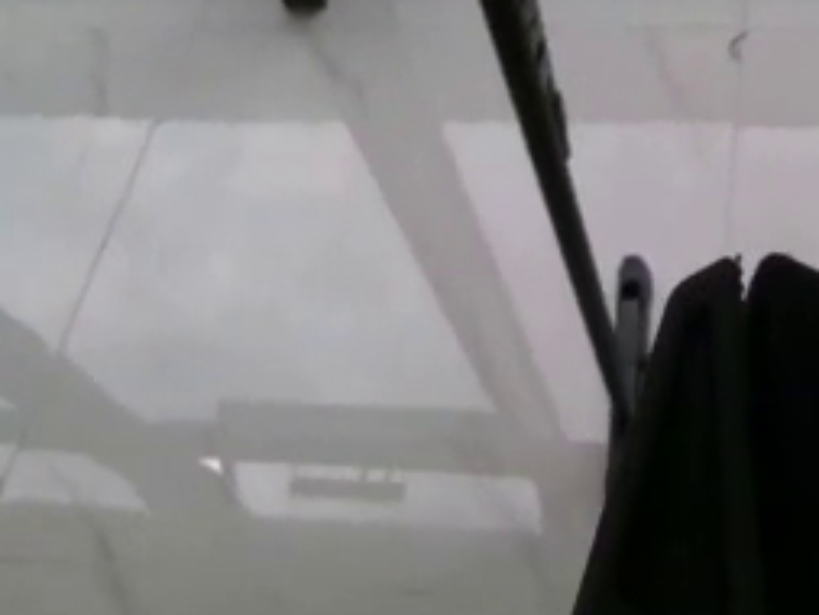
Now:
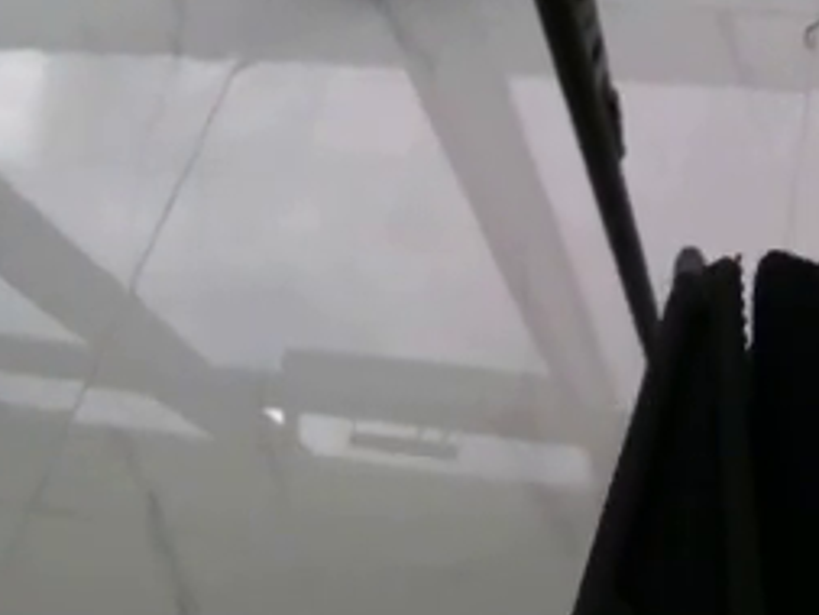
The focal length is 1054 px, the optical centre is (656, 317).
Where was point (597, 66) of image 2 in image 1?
[541, 66]
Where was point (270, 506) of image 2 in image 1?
[226, 538]
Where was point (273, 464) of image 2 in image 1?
[218, 507]
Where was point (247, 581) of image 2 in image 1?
[206, 614]
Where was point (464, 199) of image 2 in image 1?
[405, 222]
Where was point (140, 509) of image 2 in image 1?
[91, 551]
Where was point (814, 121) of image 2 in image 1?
[744, 128]
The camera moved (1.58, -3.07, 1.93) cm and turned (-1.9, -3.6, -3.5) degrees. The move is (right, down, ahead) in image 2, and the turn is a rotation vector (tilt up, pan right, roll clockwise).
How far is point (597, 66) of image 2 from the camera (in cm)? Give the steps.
Same point in image 1: (541, 66)
Lens distortion: small
With the camera's turn undone = (541, 66) rotated by (1.9, 3.6, 3.5) degrees = (624, 25)
Parallax in y = 25 - 66 = -41 px
Pixels from centre = 25 - 317 = -292 px
Depth = (focal length * move down - pixels from centre * move ahead) / parallax = (1054 * (-3.07) - (-292) * 1.93) / (-41) = (-3235.78 - (-563.56)) / (-41) = -2672.22 / (-41) = 65.2 cm
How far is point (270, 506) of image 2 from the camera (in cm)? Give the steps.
Same point in image 1: (226, 538)
Lens distortion: small
With the camera's turn undone = (226, 538) rotated by (1.9, 3.6, 3.5) degrees = (293, 473)
Parallax in y = 473 - 506 = -33 px
Pixels from centre = 473 - 317 = 156 px
Depth = (focal length * move down - pixels from centre * move ahead) / parallax = (1054 * (-3.07) - 156 * 1.93) / (-33) = (-3235.78 - 301.08) / (-33) = -3536.86 / (-33) = 107.2 cm
